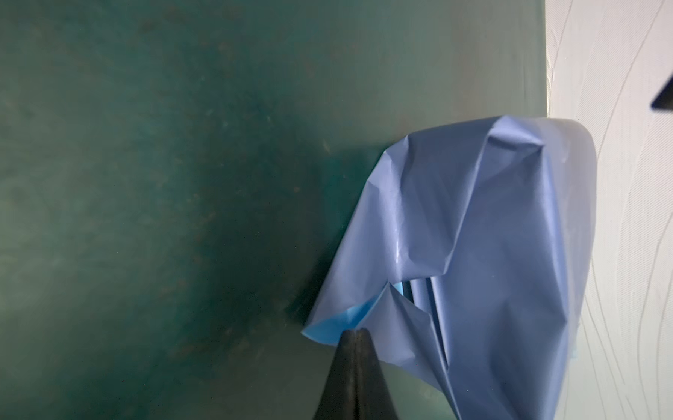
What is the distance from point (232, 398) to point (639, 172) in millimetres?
608

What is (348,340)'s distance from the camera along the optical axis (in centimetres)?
8.7

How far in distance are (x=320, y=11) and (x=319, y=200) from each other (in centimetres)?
8.5

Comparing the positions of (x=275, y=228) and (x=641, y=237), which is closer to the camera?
(x=275, y=228)

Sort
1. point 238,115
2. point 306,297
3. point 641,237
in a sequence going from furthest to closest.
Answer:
point 641,237 > point 306,297 > point 238,115

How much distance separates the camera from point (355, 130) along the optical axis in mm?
134

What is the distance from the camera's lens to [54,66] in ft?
0.221

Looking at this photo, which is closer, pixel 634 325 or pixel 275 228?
pixel 275 228

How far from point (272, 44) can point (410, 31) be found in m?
0.106

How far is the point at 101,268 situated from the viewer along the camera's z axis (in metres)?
0.075

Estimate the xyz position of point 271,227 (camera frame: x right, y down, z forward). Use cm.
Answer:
(-2.7, 0.7, 10.7)

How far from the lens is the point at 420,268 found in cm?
12.1

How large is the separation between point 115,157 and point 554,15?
653mm

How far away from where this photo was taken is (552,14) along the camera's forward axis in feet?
1.374

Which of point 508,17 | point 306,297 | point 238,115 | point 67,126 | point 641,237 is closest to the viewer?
point 67,126

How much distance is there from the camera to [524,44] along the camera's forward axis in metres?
0.340

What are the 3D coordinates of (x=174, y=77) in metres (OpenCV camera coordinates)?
(-0.052, -0.041, 0.083)

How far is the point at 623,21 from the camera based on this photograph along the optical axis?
0.358 meters

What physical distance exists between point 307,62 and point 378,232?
8.5 cm

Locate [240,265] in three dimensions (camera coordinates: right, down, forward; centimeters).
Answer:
(-3.6, 2.0, 10.0)

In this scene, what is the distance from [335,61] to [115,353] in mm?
133

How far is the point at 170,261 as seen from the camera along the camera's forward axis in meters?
0.086

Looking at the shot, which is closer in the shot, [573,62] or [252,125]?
[252,125]
